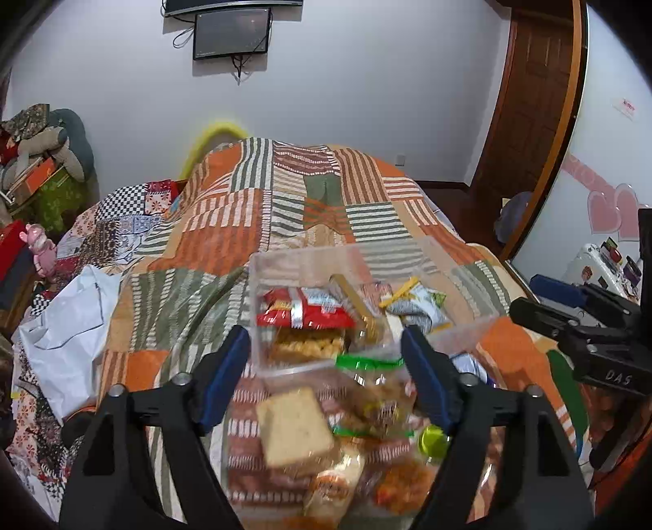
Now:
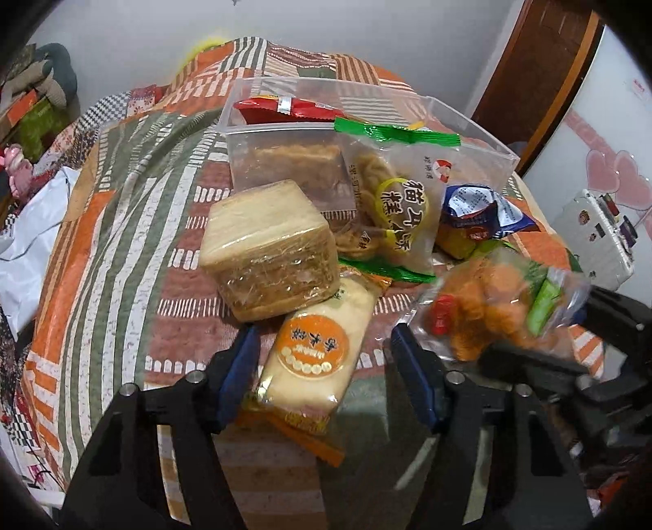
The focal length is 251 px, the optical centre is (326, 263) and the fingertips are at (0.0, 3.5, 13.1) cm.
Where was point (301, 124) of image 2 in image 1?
[312, 365]
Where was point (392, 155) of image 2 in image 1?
[376, 384]
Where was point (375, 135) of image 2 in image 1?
[367, 367]
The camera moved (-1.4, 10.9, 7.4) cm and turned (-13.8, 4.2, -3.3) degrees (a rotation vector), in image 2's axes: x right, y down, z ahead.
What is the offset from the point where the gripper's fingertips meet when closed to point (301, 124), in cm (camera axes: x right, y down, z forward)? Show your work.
Match in image 1: (312, 365)
Lens distortion: too large to triangulate
Depth by eye: about 12.3 cm
Right of the camera: about -1.4 cm
Down from the camera: about -7.7 cm
Offset = (right, down, depth) - fingertips = (-1.4, -7.7, 12.3) - (0.0, 3.5, 13.1) = (-1.4, -11.2, -0.8) cm
Would closing now pinch that exact spot? no
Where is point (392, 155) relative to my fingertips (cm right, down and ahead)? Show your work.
Match in image 1: (376, 384)
Lens distortion: too large to triangulate
Depth by eye: about 12.2 cm
Right of the camera: about 3.5 cm
Down from the camera: about -5.8 cm
Offset = (right, down, depth) - fingertips = (3.5, -5.8, 12.2) - (0.0, 3.5, 13.1) = (3.5, -9.3, -0.9) cm
Would closing now pinch that exact spot? no
